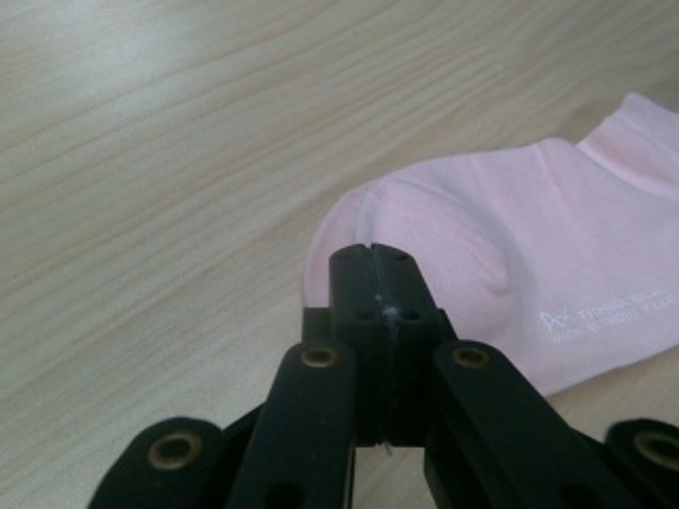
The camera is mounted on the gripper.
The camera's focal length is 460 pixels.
Distance from camera to point (x=266, y=73): does it exceed 10 centimeters? Answer yes or no.
Yes

Check whether the distance from the camera to the sock at pixel (x=554, y=242) is below 32 centimeters. Answer yes or no.
Yes

Say the depth of point (x=236, y=353). I need it in cm.
About 13.7 centimeters

the depth at point (x=41, y=115)? I need it in cm.
About 16.2 centimeters

Depth to point (x=26, y=321), please. I need it in cm.
About 13.0 centimeters

quick check: point (x=257, y=109) or point (x=374, y=338) closer to cam?
Point (x=374, y=338)

